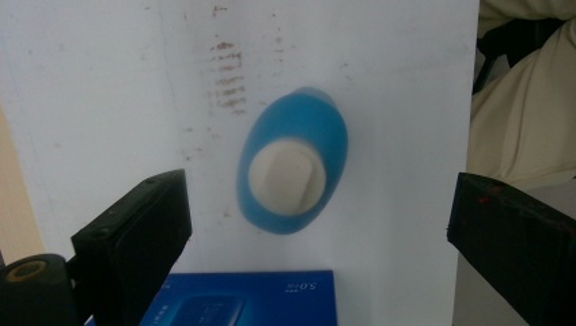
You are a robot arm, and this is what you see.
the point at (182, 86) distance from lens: 30.5 centimetres
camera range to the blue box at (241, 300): 30.0 centimetres
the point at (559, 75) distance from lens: 39.4 centimetres
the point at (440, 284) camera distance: 33.7 centimetres
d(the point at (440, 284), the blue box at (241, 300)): 22.7 centimetres
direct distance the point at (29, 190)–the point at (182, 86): 22.9 centimetres
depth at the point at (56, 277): 5.4 centimetres
